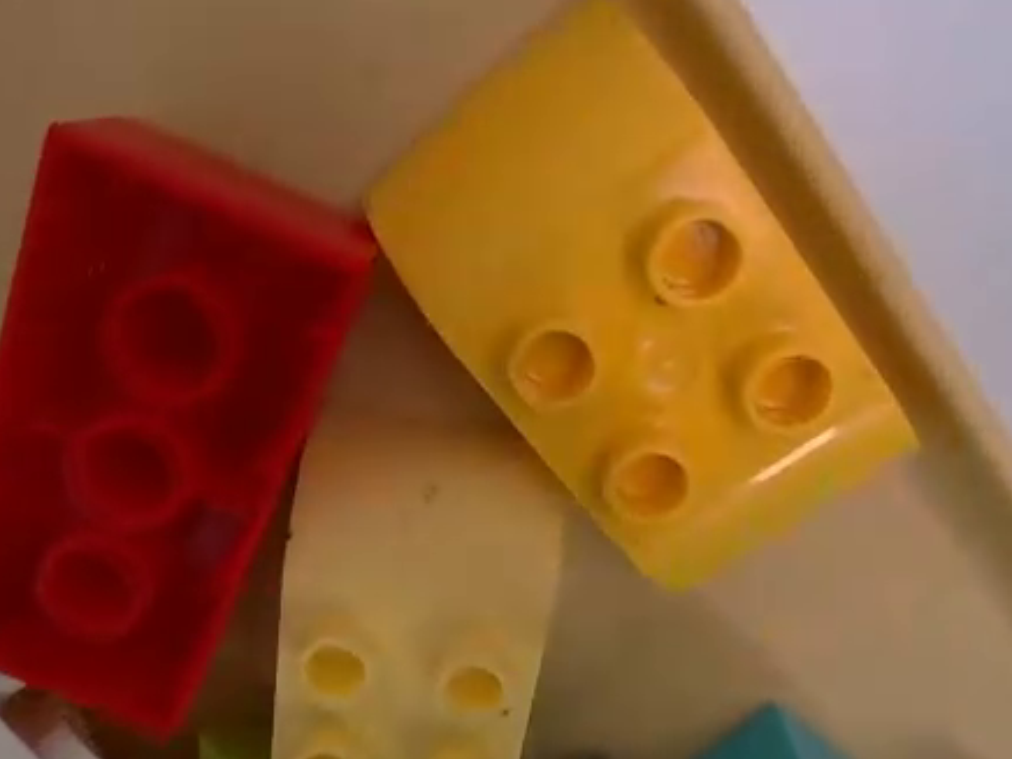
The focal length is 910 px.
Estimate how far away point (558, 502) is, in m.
0.11
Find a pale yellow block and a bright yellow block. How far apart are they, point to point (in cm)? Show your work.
Pale yellow block: pixel (418, 535), depth ≈ 10.8 cm
Bright yellow block: pixel (602, 207), depth ≈ 8.6 cm
Offset in the image plane ≈ 3.6 cm
Depth offset = 10.8 − 8.6 = 2.2 cm
Straight-line distance = √(offset in the image plane² + depth offset²) = √(3.6² + 2.2²) = 4.2 cm
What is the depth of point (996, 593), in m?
0.12
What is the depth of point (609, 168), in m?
0.09
